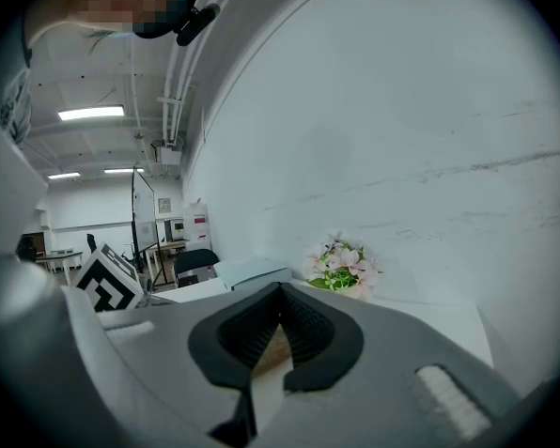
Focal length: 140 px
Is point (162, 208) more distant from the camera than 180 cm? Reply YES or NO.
YES

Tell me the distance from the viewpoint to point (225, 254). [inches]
roughly 48.7 in

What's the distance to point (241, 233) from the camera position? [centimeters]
roughly 91.3 cm

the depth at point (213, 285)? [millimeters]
roughly 583 mm

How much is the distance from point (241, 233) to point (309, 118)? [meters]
roughly 0.747 m

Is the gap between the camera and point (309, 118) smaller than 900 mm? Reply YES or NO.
YES

